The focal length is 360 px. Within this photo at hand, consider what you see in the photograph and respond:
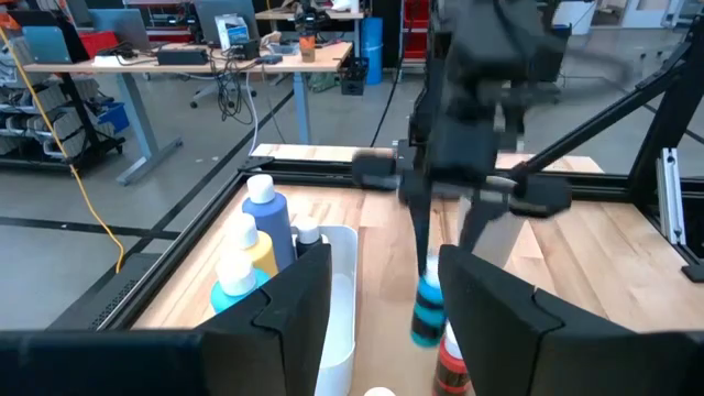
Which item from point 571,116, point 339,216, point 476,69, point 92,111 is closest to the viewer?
point 476,69

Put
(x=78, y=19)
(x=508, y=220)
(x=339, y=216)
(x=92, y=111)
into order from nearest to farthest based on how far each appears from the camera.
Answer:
(x=508, y=220), (x=339, y=216), (x=78, y=19), (x=92, y=111)

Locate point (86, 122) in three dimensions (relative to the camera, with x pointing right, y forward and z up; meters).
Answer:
(-1.922, 2.521, 0.562)

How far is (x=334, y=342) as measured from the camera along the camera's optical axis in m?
0.405

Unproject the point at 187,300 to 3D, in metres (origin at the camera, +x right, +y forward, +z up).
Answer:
(-0.219, 0.463, -0.130)

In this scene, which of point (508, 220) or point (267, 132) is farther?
point (267, 132)

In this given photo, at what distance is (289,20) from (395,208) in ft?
11.410

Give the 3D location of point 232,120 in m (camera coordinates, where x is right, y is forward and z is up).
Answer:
(-1.169, 3.396, 0.772)

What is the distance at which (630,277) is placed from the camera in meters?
0.479

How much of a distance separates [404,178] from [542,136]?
300.4 cm

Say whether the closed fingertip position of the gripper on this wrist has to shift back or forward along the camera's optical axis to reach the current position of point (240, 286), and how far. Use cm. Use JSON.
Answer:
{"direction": "forward", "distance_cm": 16.7}

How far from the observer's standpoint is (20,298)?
158.8 centimetres

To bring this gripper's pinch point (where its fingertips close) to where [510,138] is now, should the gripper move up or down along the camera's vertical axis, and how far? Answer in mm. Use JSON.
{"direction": "up", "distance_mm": 65}

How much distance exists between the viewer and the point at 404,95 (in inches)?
156.62

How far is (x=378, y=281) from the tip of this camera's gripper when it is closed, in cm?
38.7

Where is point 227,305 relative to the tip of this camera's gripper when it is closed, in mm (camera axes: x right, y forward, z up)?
(-110, 168, -62)

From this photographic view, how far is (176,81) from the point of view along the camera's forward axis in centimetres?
446.2

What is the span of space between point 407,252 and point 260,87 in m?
3.782

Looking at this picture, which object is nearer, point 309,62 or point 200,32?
point 309,62

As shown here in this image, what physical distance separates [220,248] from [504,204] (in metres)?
0.425

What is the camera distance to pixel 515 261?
51.1 centimetres

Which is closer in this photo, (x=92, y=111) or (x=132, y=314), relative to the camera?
(x=132, y=314)

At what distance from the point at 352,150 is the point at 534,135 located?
259.0 centimetres

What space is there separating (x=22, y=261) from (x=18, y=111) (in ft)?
3.644

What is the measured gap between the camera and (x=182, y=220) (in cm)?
206.4

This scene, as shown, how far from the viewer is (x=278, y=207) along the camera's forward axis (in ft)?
1.265

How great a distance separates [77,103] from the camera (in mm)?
2450
